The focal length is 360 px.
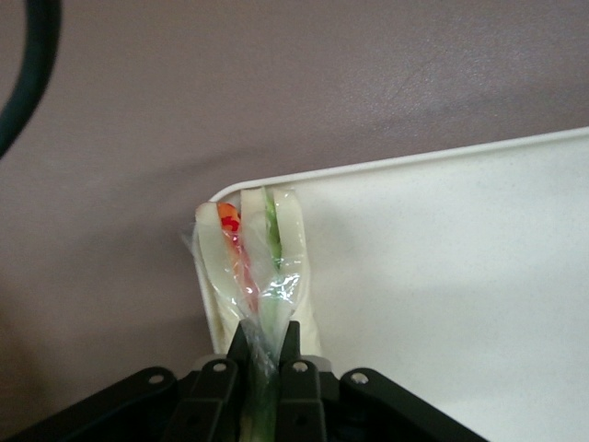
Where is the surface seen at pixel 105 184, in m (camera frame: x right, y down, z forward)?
(-0.111, -0.024, 0.206)

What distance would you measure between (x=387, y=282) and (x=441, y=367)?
58mm

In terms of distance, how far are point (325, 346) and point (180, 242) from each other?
0.102 m

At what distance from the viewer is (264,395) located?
0.131 metres

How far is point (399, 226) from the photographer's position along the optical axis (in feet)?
0.617

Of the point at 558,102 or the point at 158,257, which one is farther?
the point at 158,257

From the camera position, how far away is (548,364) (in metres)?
0.192

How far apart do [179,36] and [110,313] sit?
166mm

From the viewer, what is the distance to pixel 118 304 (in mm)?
218

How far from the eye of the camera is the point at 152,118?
196 millimetres

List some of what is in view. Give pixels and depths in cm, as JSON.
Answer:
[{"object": "sandwich", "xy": [253, 273], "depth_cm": 16.6}]

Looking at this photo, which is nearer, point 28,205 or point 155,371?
point 155,371

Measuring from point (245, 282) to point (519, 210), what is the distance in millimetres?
142

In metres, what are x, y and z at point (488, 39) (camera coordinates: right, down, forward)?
(0.092, -0.090, 0.171)

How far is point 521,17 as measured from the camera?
16.8cm

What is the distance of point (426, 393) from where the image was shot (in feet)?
0.663

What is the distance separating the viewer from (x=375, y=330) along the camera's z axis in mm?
199

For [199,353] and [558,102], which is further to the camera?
[199,353]
